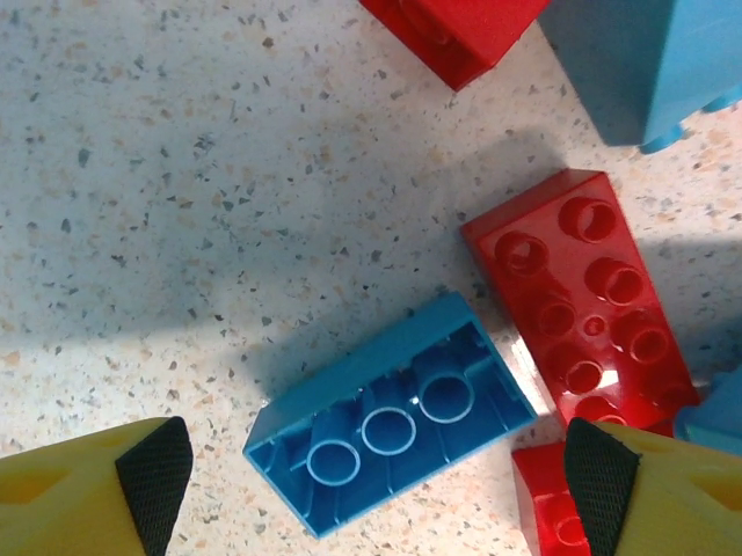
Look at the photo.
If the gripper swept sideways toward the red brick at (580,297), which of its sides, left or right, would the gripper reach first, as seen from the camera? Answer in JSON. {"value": "left"}
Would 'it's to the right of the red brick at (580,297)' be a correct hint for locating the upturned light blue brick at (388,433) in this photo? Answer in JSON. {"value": "no"}
